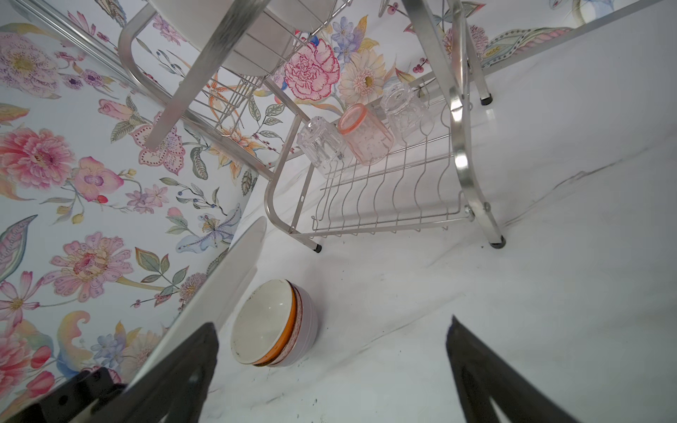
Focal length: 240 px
Is the dish rack at 360,187 left or right of the robot hand? -> Right.
From the fingertips, how far forward (along the gripper axis) is the dish rack at 360,187? -> 15.3 inches.
